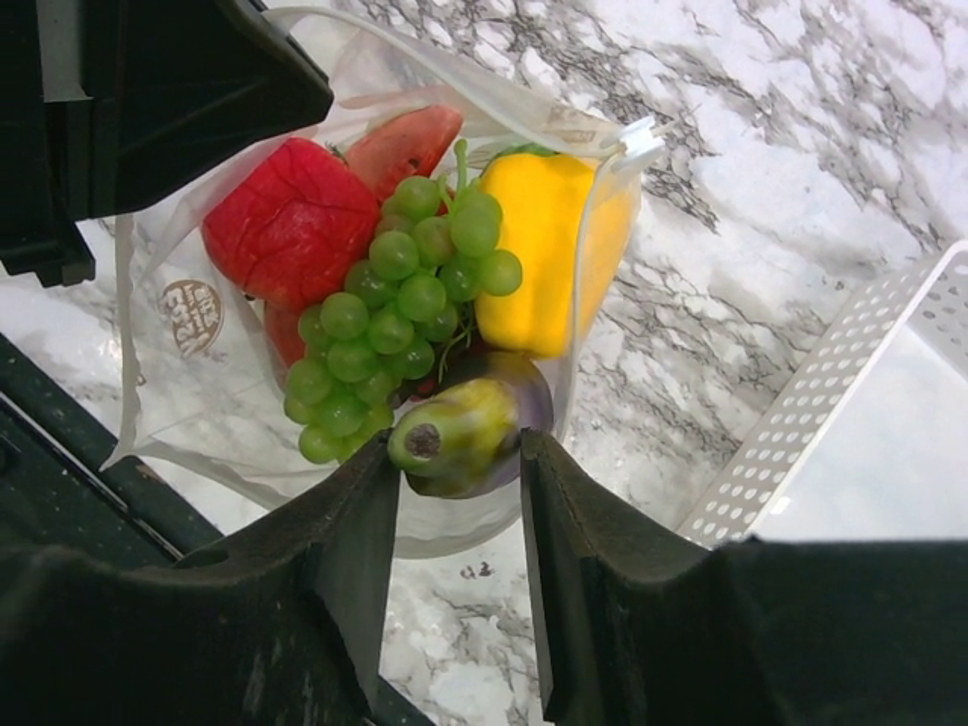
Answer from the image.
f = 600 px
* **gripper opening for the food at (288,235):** 6 centimeters
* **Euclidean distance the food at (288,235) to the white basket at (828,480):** 40 centimeters
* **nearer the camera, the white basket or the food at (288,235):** the food
